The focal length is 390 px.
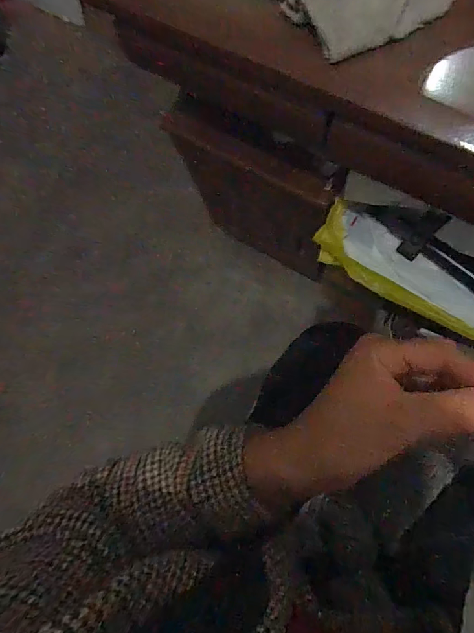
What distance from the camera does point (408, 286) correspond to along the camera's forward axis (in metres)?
0.588

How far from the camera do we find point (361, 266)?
599 millimetres

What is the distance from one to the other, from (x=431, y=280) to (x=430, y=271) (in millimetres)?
15

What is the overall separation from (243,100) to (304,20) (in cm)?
18.7

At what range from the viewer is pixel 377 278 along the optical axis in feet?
1.965

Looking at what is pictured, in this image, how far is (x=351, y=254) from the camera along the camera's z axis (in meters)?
0.592

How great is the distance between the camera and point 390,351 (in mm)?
220

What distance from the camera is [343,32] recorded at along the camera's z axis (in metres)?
0.319

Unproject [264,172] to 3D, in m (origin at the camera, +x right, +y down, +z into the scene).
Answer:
(0.042, -0.221, 0.569)

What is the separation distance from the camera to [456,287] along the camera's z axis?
22.12 inches

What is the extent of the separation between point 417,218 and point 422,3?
29.3 centimetres

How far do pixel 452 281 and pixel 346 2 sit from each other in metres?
0.414

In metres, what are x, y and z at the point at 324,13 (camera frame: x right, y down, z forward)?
(0.077, -0.273, 0.314)

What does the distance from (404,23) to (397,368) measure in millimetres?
329

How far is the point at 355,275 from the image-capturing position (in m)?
0.606

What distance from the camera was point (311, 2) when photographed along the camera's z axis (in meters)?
0.313

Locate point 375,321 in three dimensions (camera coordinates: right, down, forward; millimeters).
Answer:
(337, 10, 910)

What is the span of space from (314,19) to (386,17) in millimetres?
70
